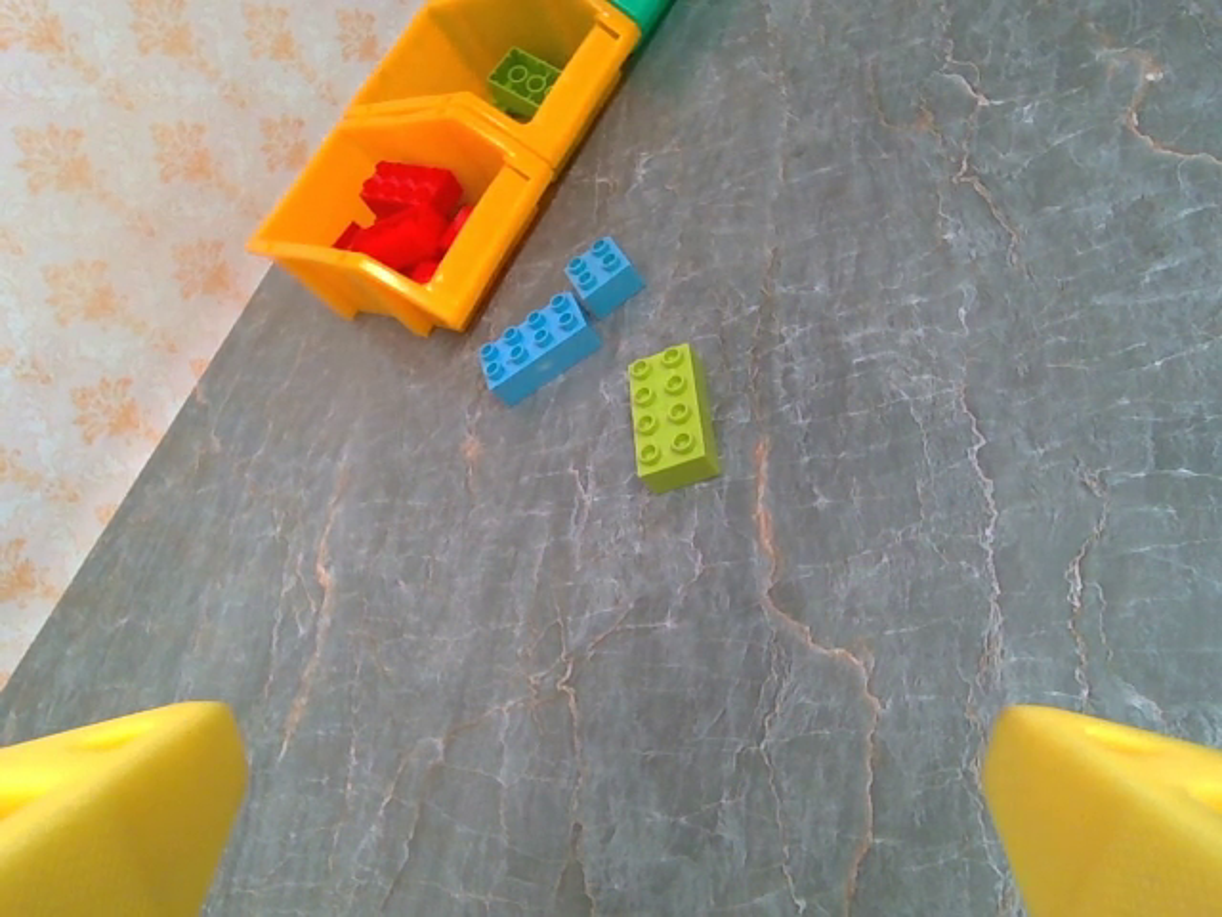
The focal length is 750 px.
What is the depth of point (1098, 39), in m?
0.341
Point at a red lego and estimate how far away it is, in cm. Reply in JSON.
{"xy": [396, 186], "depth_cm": 49.8}
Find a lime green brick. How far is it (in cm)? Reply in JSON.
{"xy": [669, 392], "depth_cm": 34.0}
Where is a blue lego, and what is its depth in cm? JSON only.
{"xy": [554, 339], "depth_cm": 39.8}
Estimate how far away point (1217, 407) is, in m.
0.247
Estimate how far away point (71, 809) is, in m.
0.066
